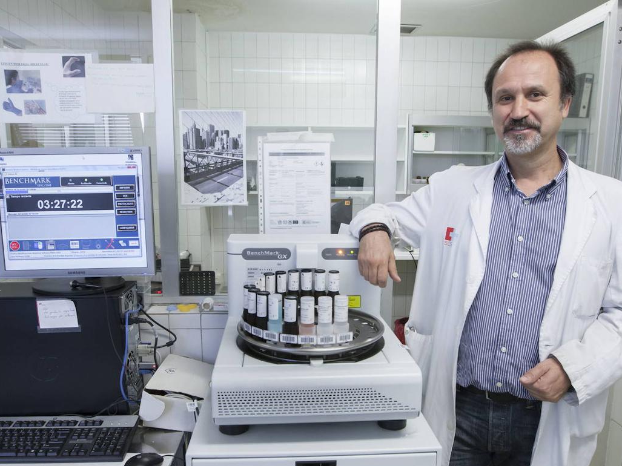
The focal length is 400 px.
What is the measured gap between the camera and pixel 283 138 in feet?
4.67

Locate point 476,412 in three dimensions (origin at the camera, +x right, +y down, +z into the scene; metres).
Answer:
(0.49, 0.53, 1.19)

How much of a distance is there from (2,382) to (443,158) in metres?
4.40

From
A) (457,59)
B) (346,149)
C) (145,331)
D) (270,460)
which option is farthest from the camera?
(457,59)

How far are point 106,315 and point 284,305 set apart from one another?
571 millimetres

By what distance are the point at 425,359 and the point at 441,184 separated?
1.84 feet

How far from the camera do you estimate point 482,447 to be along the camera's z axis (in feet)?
3.98

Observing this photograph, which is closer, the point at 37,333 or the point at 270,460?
the point at 270,460

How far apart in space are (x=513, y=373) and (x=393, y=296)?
79.7 inches

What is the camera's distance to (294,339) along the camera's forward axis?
0.86 metres

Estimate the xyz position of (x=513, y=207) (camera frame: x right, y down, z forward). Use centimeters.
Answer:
(59, -8, 119)

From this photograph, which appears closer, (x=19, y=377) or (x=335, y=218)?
(x=19, y=377)

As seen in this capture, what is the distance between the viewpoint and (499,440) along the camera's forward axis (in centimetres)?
117

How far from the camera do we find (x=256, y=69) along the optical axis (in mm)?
3432

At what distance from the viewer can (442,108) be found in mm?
4632

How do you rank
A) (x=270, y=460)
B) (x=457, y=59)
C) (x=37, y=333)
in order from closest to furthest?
(x=270, y=460)
(x=37, y=333)
(x=457, y=59)

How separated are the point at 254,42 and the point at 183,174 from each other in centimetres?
235

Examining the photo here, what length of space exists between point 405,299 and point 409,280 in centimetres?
16

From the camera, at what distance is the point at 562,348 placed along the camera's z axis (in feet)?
3.43

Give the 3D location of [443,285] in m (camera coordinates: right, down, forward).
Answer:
(0.40, 0.16, 1.22)

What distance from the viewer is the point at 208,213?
192 cm

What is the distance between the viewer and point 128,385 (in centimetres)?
117

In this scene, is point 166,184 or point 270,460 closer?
point 270,460
